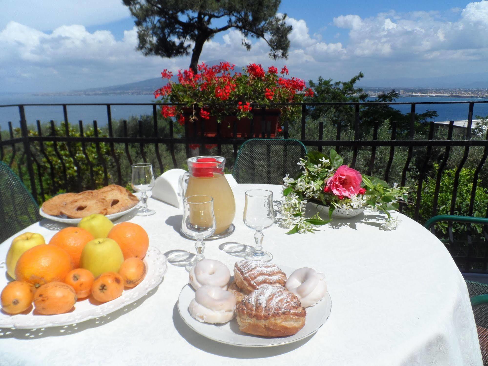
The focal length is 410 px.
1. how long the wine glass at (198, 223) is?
about 5.9in
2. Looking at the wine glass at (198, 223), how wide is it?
about 2.6in
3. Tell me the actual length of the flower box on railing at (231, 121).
about 21.5in
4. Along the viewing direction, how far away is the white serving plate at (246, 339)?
about 23.6in
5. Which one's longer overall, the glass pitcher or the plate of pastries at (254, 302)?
the plate of pastries
